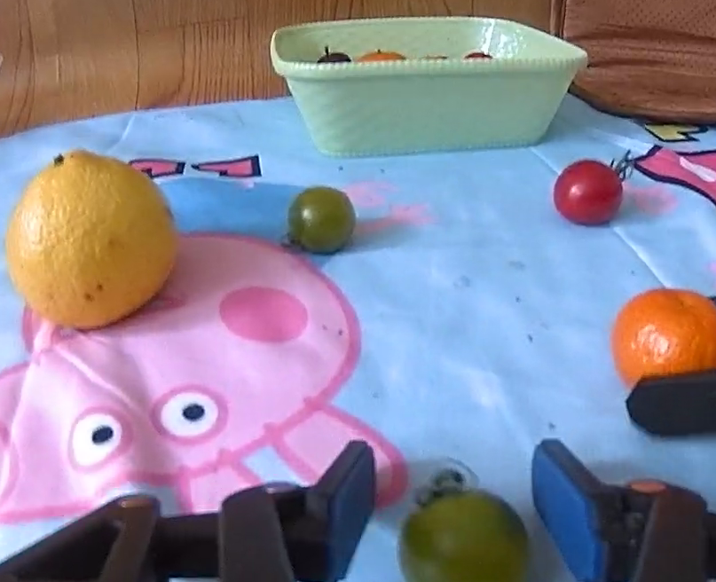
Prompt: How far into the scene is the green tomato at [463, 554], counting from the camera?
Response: The green tomato at [463, 554] has a depth from the camera of 122 millimeters.

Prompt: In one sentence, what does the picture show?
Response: It shows a gripper's view of tomatoes and citrus fruits scattered on a blue cartoon-print cloth, with a light green basket behind them.

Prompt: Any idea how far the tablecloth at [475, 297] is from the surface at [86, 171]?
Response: Taking depth into account, the tablecloth at [475, 297] and the surface at [86, 171] are 143 millimeters apart.

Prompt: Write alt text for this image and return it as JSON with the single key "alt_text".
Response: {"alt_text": "Gripper jaws on either side of a green tomato on a blue cartoon-print cloth, with citrus fruits, more tomatoes and a pale green basket beyond"}

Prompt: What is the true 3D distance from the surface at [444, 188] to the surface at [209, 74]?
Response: The distance separating the surface at [444, 188] and the surface at [209, 74] is roughly 255 millimeters.

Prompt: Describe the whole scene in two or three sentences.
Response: Several round fruits, including a yellow citrus fruit, a small orange one, and green and red tomatoes, are spread over a light blue cloth printed with a pink cartoon character. A pale green basket holding a few more items stands at the back in front of a wood-grain surface. Dark gripper jaws reach in from the bottom edge, on either side of a green tomato.

